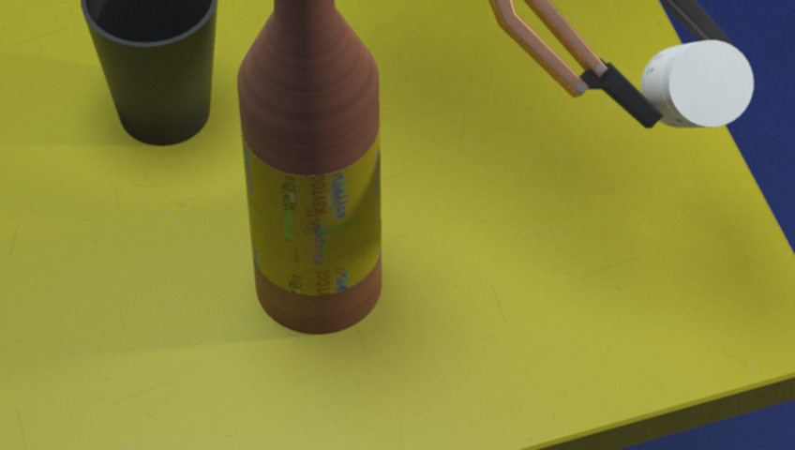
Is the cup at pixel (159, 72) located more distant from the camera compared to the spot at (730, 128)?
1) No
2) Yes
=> 1
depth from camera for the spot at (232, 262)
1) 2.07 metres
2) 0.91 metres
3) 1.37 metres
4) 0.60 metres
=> 3
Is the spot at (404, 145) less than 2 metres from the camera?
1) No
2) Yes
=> 2
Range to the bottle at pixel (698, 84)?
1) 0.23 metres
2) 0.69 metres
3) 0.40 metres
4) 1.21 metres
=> 4
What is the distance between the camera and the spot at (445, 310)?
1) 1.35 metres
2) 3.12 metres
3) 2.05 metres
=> 1
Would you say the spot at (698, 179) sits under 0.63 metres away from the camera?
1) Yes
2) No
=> 2
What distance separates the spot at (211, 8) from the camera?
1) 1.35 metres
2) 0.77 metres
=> 1
